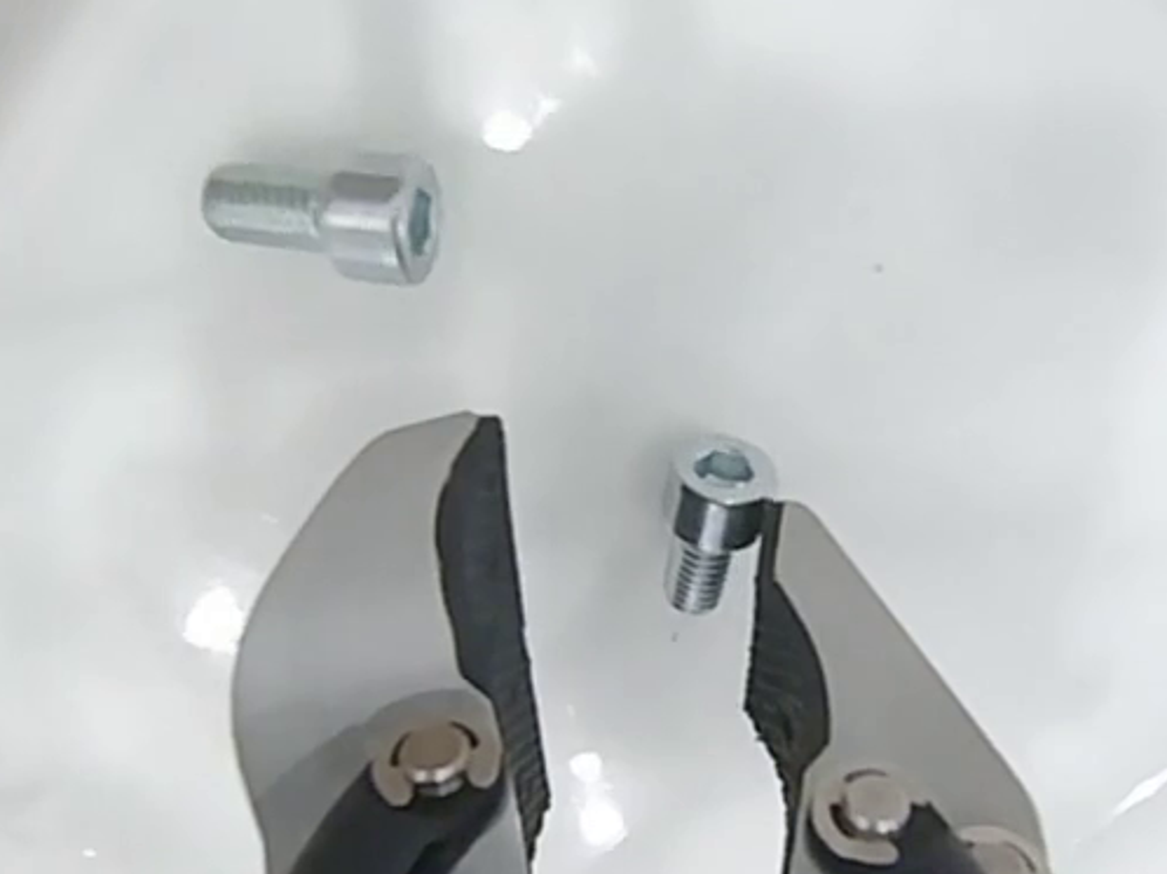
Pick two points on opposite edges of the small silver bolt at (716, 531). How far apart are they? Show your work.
True span ≈ 2.2 cm
Edge pixels: (706, 612), (729, 440)
Span in the image = √((729 - 706)² + (612 - 440)²) = 174 px
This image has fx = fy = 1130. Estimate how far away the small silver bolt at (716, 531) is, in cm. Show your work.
Depth = focal length · true span / span in the image = 1130 · 2.2 / 174 = 14.3 cm
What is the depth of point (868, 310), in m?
0.129
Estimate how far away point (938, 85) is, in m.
0.117
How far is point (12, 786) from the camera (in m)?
0.161
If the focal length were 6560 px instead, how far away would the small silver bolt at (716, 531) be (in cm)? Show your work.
Depth = focal length · true span / span in the image = 6560 · 2.2 / 174 = 82.9 cm
